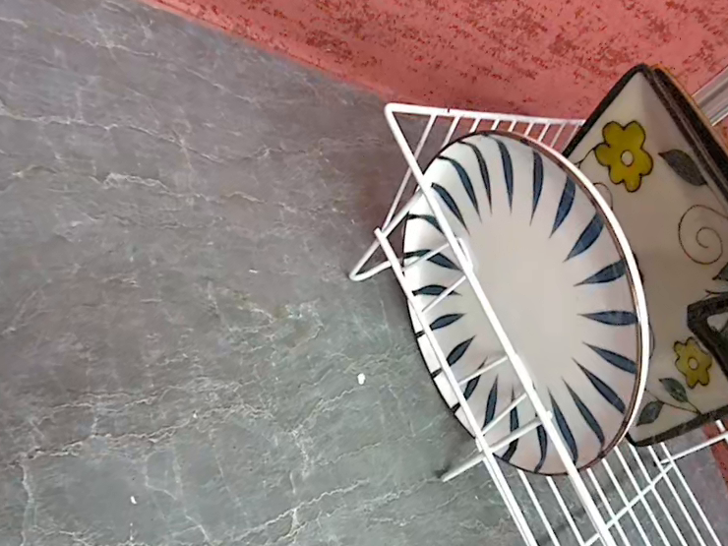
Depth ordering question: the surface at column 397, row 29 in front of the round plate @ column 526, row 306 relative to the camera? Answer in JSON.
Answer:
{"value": false}
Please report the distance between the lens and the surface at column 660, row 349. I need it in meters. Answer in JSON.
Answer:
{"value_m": 0.48}
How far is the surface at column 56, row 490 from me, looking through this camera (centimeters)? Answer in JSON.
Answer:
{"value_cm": 30}
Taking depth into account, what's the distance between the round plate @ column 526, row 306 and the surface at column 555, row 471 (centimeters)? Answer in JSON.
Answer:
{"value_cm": 10}
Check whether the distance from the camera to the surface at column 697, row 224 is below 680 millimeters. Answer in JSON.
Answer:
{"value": true}
